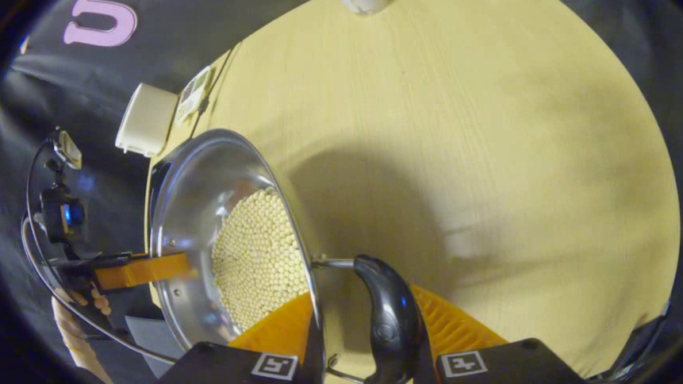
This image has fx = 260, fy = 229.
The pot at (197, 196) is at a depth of 10.1 inches.
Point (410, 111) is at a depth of 9.9 inches.
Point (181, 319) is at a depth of 8.7 inches.
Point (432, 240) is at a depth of 8.5 inches.
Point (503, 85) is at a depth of 7.8 inches.
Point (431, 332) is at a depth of 3.4 inches.
